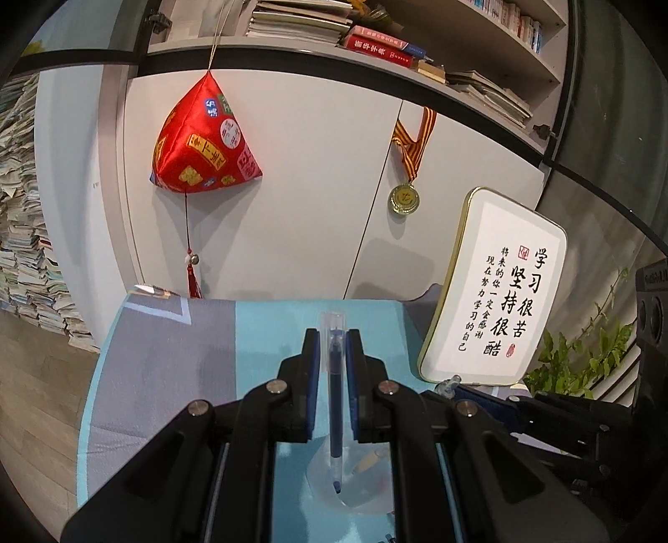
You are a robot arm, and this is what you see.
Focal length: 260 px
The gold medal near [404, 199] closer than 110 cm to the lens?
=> yes
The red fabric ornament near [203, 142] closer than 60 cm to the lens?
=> yes
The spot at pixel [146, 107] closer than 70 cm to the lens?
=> yes
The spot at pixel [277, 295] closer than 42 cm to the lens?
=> no
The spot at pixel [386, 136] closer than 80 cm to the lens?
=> yes
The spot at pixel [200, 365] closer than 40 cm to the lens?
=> yes
